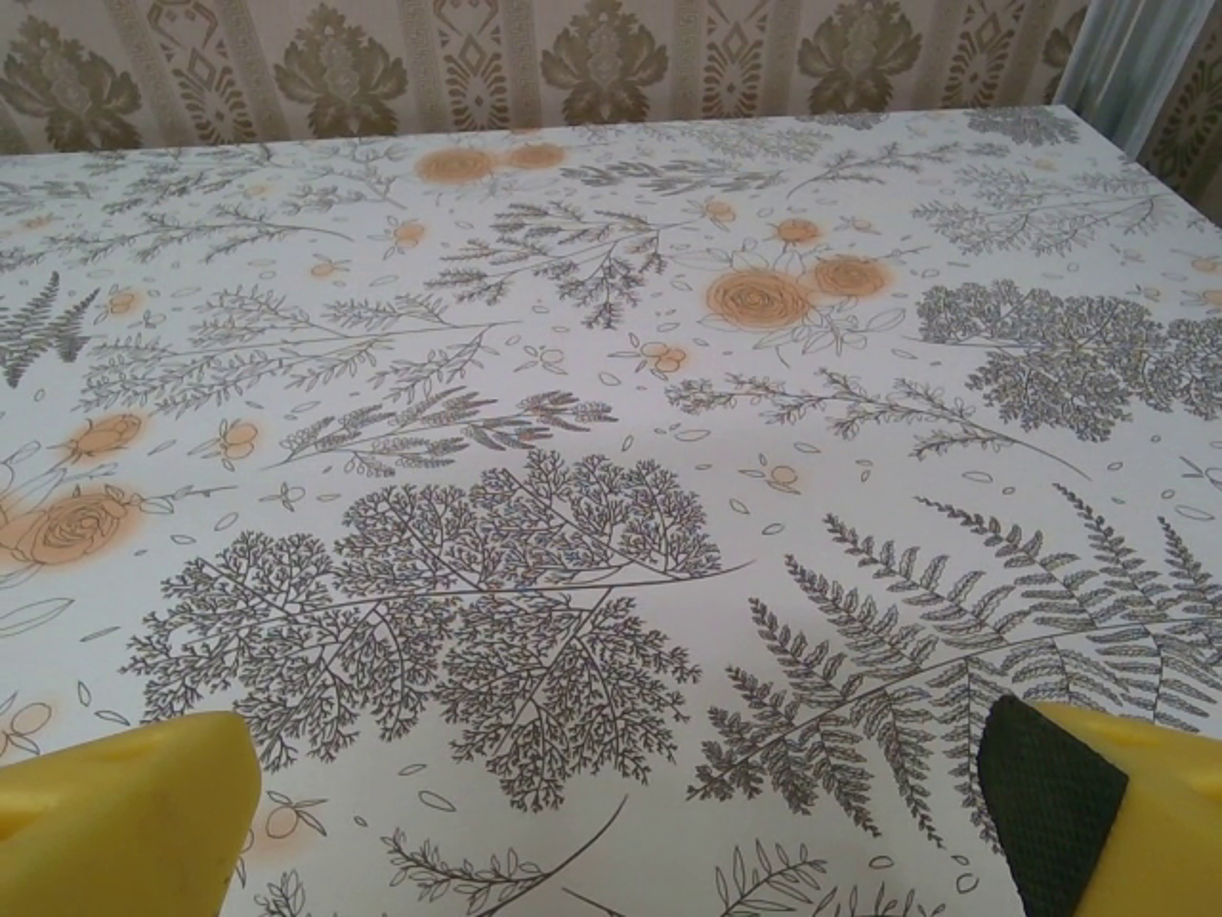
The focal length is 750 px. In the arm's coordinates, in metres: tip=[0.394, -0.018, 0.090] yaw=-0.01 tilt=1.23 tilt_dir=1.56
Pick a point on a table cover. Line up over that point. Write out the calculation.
Table cover: at (613, 497)
Spot straight below the gripper: (632, 912)
Error right in the image: about -0.002 m
Error up in the image: about 0.109 m
Image right, in the arm's axes = (cos(yaw), sin(yaw)) = (cos(-0.01), sin(-0.01)) = (1.000, -0.010)
Image up, in the arm's axes = (-sin(yaw), cos(yaw)) = (0.010, 1.000)
Move = error right * image right + error up * image up = -0.002 * (1.000, -0.010) + 0.109 * (0.010, 1.000) = (-0.001, 0.109) m
New position = tip + move = (0.394, -0.018) + (-0.001, 0.109) = (0.393, 0.091) m
Distance to move = sqrt((-0.001)^2 + 0.109^2) = 0.109 m
Already lined up (within 0.02 m)? 0.109 >= 0.02, so no
